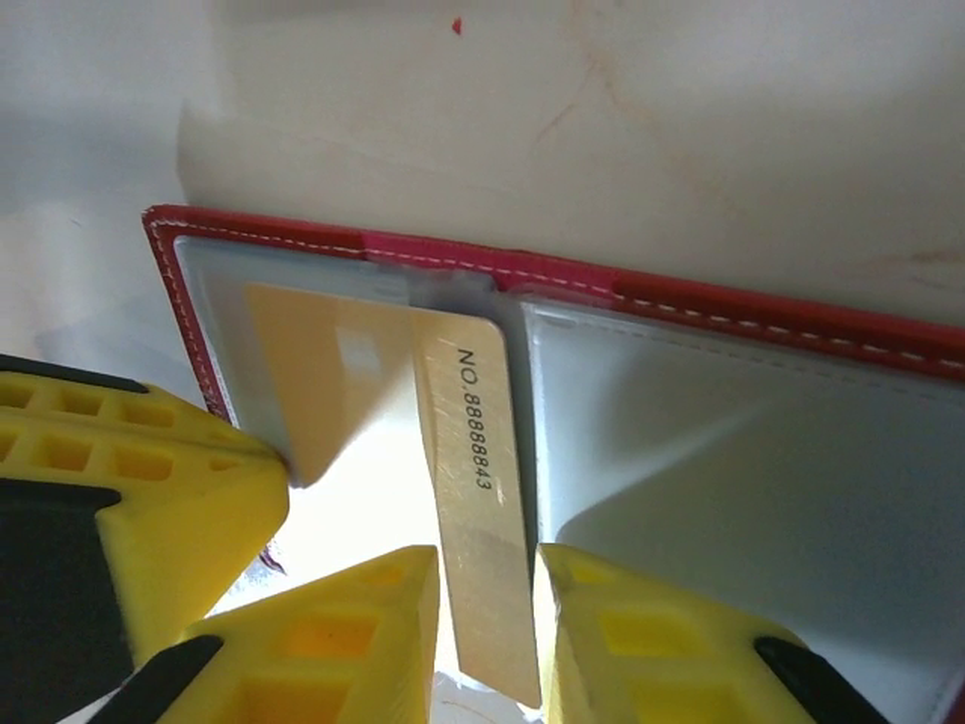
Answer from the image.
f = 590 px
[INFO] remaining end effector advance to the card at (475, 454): 0.009 meters
